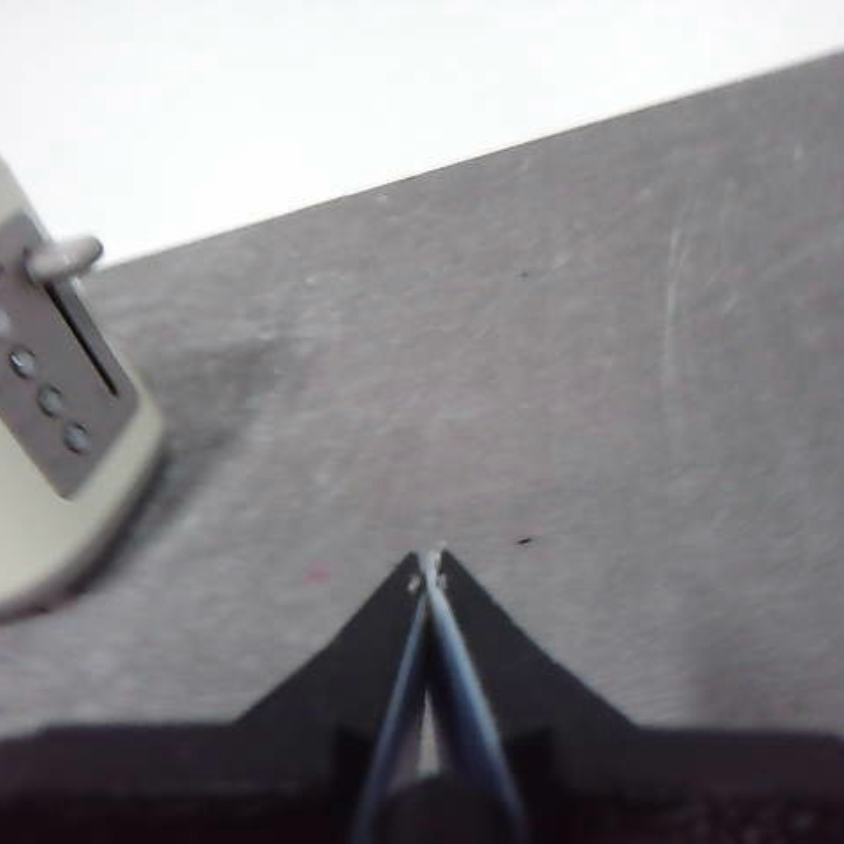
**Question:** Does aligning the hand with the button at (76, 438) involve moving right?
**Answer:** no

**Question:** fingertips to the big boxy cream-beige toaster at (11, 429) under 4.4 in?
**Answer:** no

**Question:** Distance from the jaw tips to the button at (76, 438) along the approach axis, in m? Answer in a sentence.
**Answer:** Projected onto the approach axis, the distance from the fingertips to the button at (76, 438) comes to 0.233 m.

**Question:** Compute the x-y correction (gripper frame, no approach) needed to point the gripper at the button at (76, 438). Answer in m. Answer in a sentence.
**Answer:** To line the gripper up with the button at (76, 438) in its own frame, it should move 0.162 m to the left and 0.068 m down.

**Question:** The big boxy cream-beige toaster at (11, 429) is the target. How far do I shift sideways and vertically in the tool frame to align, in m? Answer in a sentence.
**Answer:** The sideways and vertical offset from the gripper's axis to the big boxy cream-beige toaster at (11, 429) is 0.175 m to the left and 0.053 m down.

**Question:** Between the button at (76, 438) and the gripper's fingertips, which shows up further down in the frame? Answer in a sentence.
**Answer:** The gripper's fingertips are further down in the frame.

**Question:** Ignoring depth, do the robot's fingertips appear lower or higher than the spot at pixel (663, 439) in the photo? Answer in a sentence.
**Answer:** In the photo, the robot's fingertips appear lower than the spot at pixel (663, 439).

